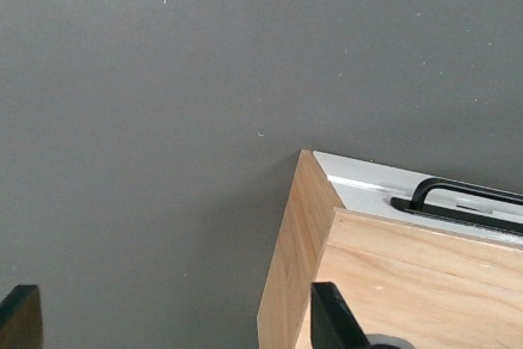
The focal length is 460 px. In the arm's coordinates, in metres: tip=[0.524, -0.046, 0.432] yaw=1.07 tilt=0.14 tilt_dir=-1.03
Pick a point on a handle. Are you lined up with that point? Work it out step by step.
Handle: pixel (502, 196)
Where the gripper would land: (222, 117)
Error right in the picture: about 0.267 m
Error up in the picture: about -0.051 m
Picture right, in the arm's axes = (cos(yaw), sin(yaw)) = (cos(1.07), sin(1.07)) = (0.480, 0.877)
Picture up, in the arm's axes = (-sin(yaw), cos(yaw)) = (-0.877, 0.480)
Move = error right * picture right + error up * picture up = 0.267 * (0.480, 0.877) + (-0.051) * (-0.877, 0.480) = (0.173, 0.210) m
New position = tip + move = (0.524, -0.046) + (0.173, 0.210) = (0.697, 0.164) m
Length of the move = sqrt(0.173^2 + 0.210^2) = 0.272 m
Lined up (within 0.02 m)? 0.272 >= 0.02, so no
